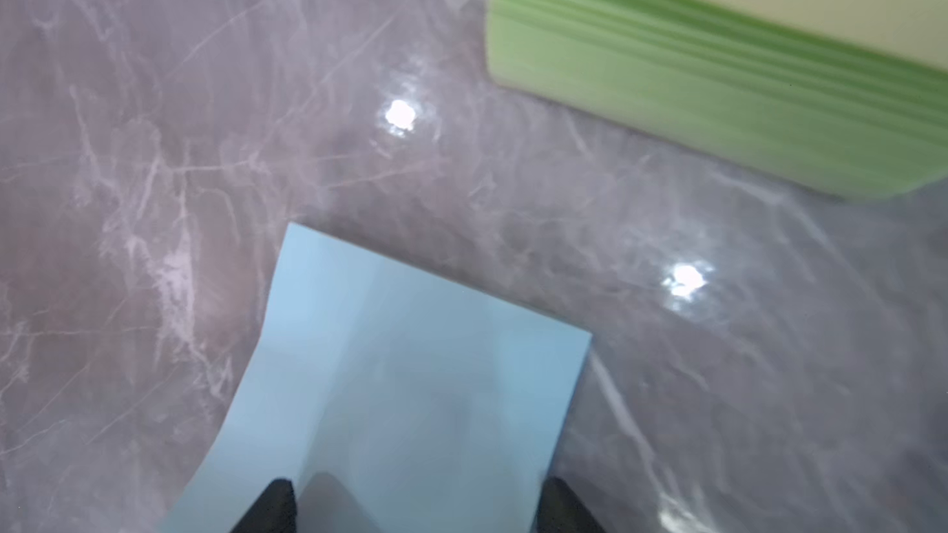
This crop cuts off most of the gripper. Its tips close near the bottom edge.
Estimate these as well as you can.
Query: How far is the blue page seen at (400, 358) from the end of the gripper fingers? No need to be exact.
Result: 1 in
